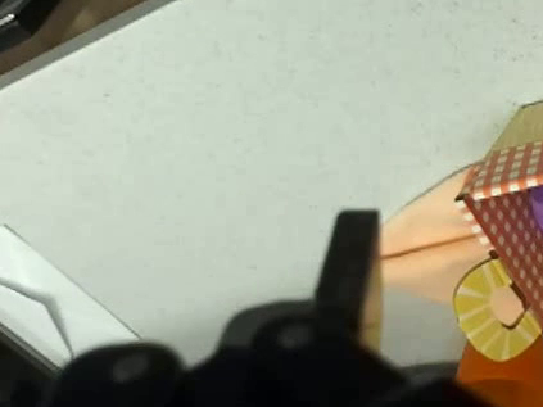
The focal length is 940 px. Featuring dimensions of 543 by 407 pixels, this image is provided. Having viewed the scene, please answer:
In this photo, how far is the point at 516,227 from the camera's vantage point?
59.7 centimetres

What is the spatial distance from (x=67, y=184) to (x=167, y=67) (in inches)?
6.58

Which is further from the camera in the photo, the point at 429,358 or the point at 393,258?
the point at 429,358

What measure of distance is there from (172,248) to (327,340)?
0.705 m

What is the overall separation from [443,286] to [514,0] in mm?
264

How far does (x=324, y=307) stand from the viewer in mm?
127

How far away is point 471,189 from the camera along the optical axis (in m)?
0.547

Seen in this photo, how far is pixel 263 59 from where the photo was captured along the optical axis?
639 mm

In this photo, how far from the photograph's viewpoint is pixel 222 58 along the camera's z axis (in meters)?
0.649

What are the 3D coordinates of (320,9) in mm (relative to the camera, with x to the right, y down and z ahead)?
(31, -124, 596)

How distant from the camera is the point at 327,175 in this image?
706 mm

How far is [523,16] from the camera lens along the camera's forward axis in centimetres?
55.8

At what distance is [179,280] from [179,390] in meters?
0.737

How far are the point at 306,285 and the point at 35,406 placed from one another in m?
0.400

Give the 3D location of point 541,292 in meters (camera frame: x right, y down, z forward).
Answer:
(0.179, 0.060, 0.614)

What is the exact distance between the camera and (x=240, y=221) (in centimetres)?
76.8

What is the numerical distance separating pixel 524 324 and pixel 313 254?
21.7 cm

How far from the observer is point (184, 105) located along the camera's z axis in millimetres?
691

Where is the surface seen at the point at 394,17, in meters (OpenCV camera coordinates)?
(0.077, -0.118, 0.585)
